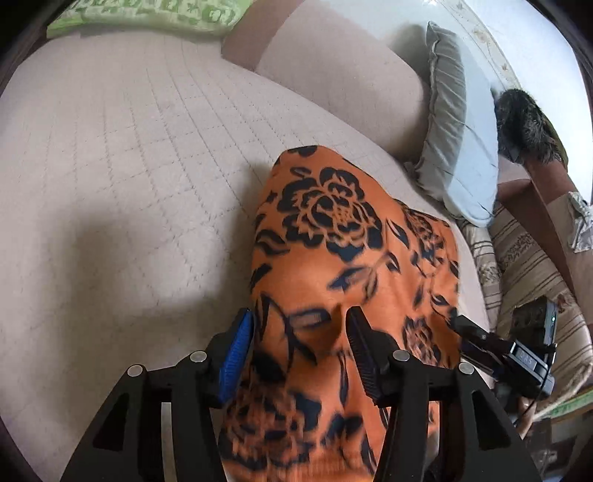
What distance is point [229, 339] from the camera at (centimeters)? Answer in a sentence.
The z-distance from the camera to point [229, 339] is 8.3 cm.

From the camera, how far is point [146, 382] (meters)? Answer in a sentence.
The range from the camera to point [146, 382] is 0.055 m.

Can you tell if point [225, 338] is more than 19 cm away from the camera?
No

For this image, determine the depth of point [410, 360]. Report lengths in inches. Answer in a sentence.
Point [410, 360] sits 2.6 in from the camera.

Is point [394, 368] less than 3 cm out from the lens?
No

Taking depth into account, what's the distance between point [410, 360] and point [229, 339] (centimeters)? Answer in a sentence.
The actual distance between point [410, 360] and point [229, 339] is close to 6.9 cm.

